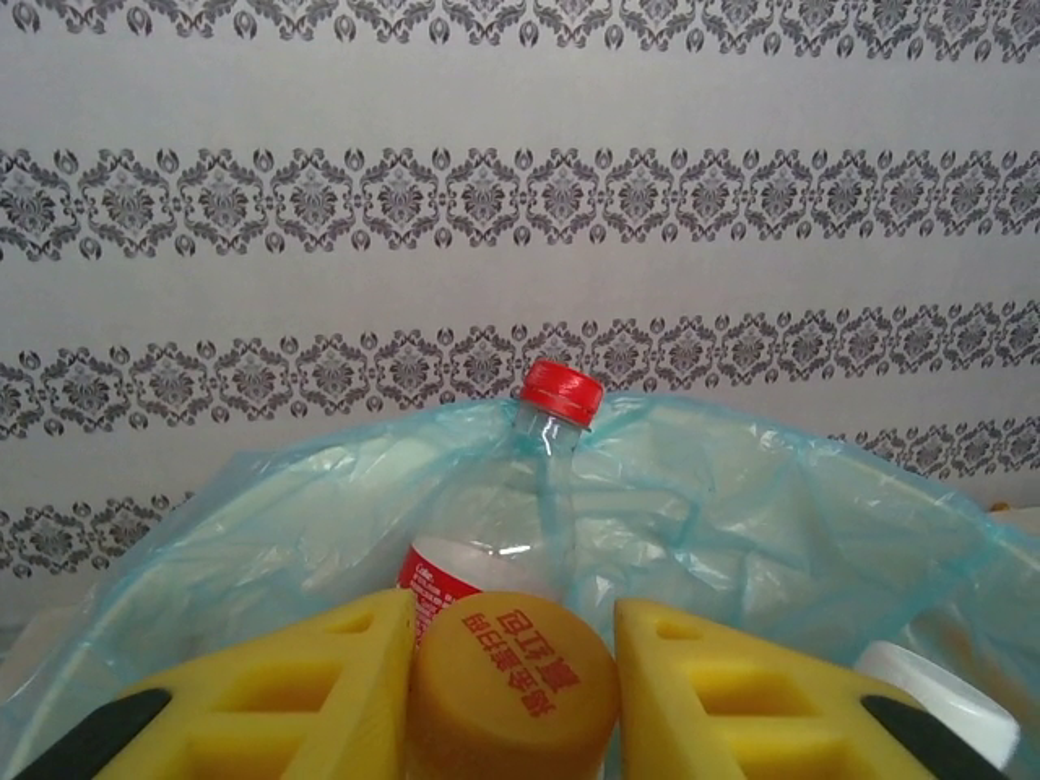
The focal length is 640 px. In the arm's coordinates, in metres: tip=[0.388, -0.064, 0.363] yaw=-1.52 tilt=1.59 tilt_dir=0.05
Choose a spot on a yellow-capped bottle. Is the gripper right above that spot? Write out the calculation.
Yellow-capped bottle: pixel (512, 683)
Where the gripper would land: (514, 628)
Offset right in the picture ≈ -0.001 m
Offset up in the picture ≈ -0.013 m
Picture right, in the arm's axes = (cos(yaw), sin(yaw)) = (cos(-1.52), sin(-1.52)) = (0.051, -0.999)
Picture up, in the arm's axes = (-sin(yaw), cos(yaw)) = (0.999, 0.051)
Move = offset right × picture right + offset up × picture up = -0.001 × (0.051, -0.999) + (-0.013) × (0.999, 0.051) = (-0.013, 0.000) m
Goal = tip + move = (0.388, -0.064) + (-0.013, 0.000) = (0.375, -0.064) m
Length of the move = √((-0.013)² + 0.000²) = 0.013 m
Lined up (within 0.02 m)? 0.013 < 0.02, so yes
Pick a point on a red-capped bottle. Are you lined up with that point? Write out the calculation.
Red-capped bottle: pixel (517, 520)
Where the gripper would land: (514, 628)
Offset right in the picture ≈ 0.006 m
Offset up in the picture ≈ 0.136 m
Picture right, in the arm's axes = (cos(yaw), sin(yaw)) = (cos(-1.52), sin(-1.52)) = (0.051, -0.999)
Picture up, in the arm's axes = (-sin(yaw), cos(yaw)) = (0.999, 0.051)
Move = offset right × picture right + offset up × picture up = 0.006 × (0.051, -0.999) + 0.136 × (0.999, 0.051) = (0.136, 0.001) m
Goal = tip + move = (0.388, -0.064) + (0.136, 0.001) = (0.524, -0.063) m
Length of the move = √(0.136² + 0.001²) = 0.136 m
Lined up (within 0.02 m)? 0.136 ≥ 0.02, so no
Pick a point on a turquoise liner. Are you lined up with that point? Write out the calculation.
Turquoise liner: pixel (780, 520)
Where the gripper would land: (514, 628)
Offset right in the picture ≈ 0.104 m
Offset up in the picture ≈ 0.126 m
Picture right, in the arm's axes = (cos(yaw), sin(yaw)) = (cos(-1.52), sin(-1.52)) = (0.051, -0.999)
Picture up, in the arm's axes = (-sin(yaw), cos(yaw)) = (0.999, 0.051)
Move = offset right × picture right + offset up × picture up = 0.104 × (0.051, -0.999) + 0.126 × (0.999, 0.051) = (0.131, -0.097) m
Goal = tip + move = (0.388, -0.064) + (0.131, -0.097) = (0.519, -0.161) m
Length of the move = √(0.131² + (-0.097)²) = 0.163 m
Lined up (within 0.02 m)? 0.163 ≥ 0.02, so no
